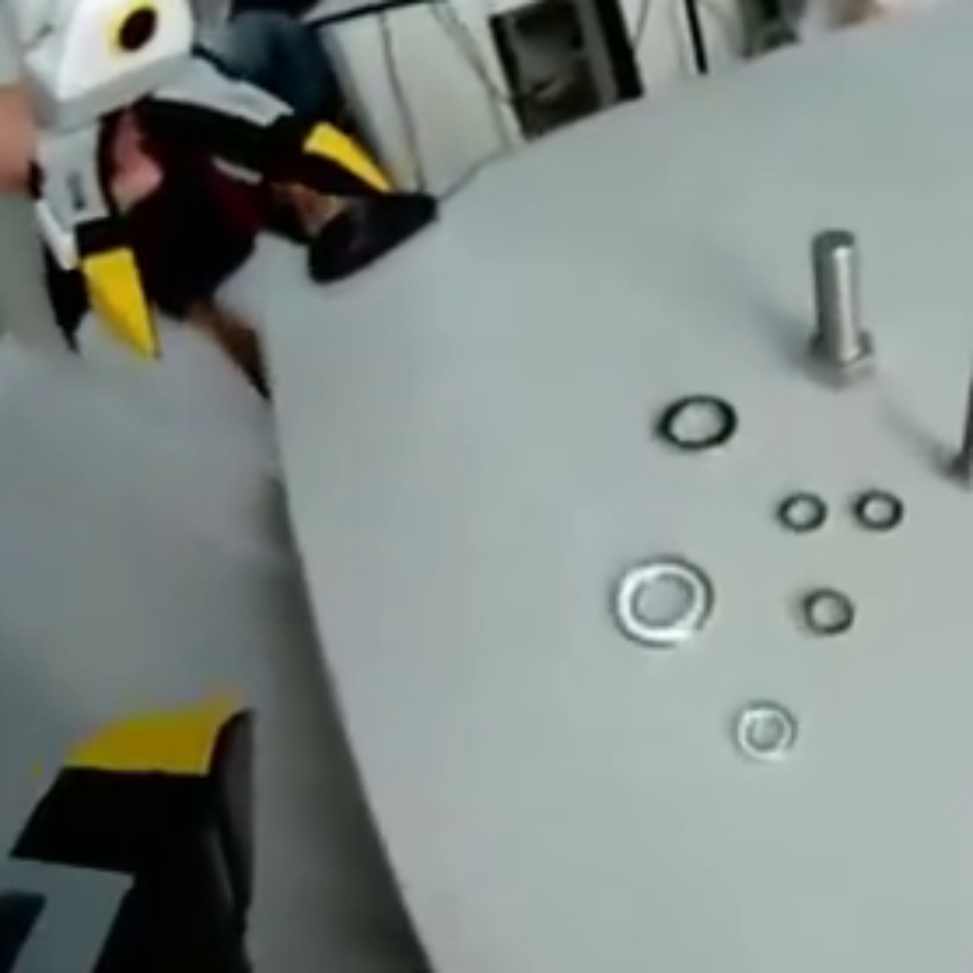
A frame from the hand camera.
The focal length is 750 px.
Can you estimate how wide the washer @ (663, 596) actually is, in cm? Roughly 3.5 cm.
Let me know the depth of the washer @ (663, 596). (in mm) Roughly 260 mm.
